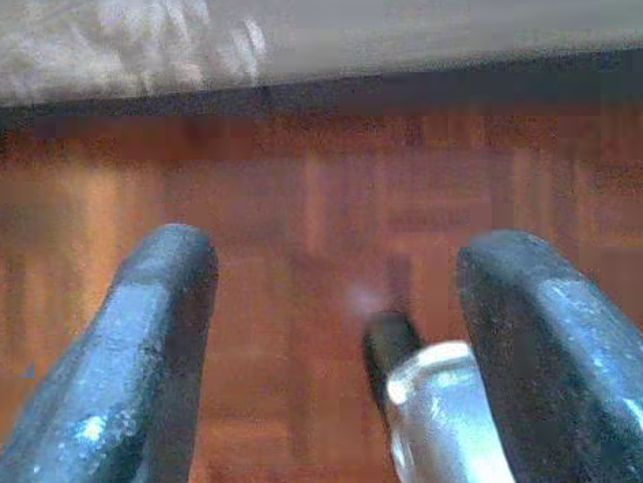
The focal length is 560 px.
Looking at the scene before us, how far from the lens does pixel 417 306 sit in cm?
67.7

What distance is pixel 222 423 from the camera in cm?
67.9

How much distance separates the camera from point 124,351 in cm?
6.1

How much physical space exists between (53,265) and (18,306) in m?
0.069

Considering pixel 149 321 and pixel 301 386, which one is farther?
pixel 301 386

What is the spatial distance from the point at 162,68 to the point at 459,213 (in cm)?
39.4

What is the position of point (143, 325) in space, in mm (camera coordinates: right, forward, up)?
(-21, 65, -10)

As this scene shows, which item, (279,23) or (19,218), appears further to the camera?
(19,218)

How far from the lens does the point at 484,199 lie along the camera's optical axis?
676 millimetres

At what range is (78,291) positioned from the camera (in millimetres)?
680

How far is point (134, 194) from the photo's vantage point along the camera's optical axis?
0.677 metres

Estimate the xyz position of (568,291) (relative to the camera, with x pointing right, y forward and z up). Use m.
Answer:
(0.032, 0.073, -0.006)

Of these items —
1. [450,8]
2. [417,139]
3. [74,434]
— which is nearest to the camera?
[74,434]

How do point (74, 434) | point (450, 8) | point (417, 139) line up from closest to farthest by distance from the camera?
point (74, 434)
point (450, 8)
point (417, 139)

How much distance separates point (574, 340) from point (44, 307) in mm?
725

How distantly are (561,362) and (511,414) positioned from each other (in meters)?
0.020

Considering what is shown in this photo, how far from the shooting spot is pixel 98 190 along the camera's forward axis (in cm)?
67.6

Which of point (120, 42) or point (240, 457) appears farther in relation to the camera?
point (240, 457)

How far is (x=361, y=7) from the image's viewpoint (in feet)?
1.178

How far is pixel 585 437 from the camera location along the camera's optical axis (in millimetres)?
63

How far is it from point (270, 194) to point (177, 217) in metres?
0.118

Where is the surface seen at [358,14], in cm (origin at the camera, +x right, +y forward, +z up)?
(2.5, 36.8, 15.3)
